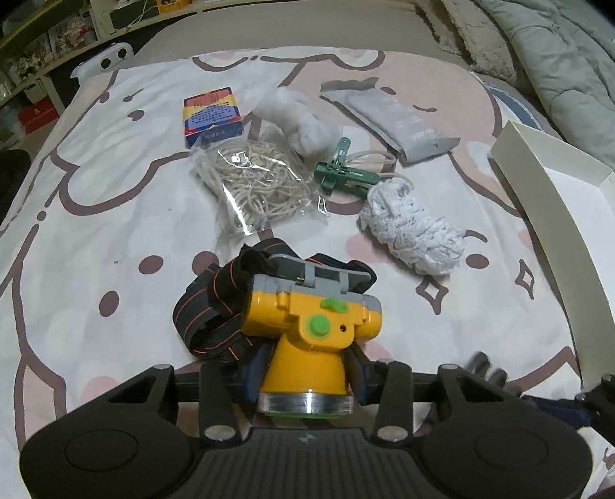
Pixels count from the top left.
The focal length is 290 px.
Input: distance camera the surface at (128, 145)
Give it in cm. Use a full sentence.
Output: From the viewpoint of this photo, the surface at (128, 145) is 26.6 cm away.
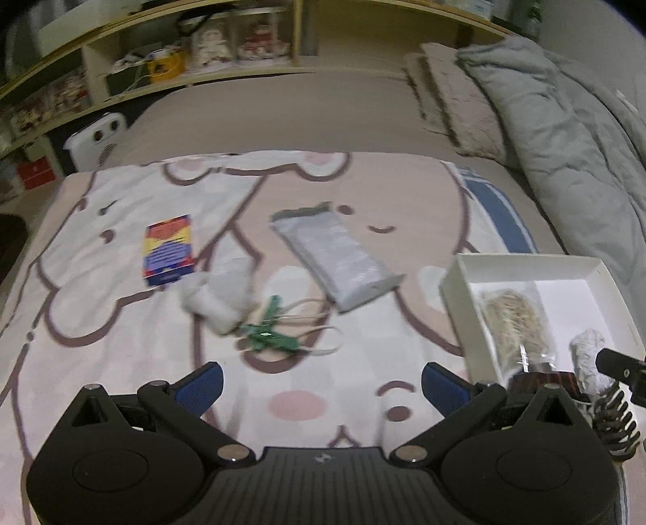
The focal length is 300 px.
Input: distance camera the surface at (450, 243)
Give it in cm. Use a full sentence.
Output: From the viewpoint of this photo, the surface at (450, 243) is 35.4 cm away.
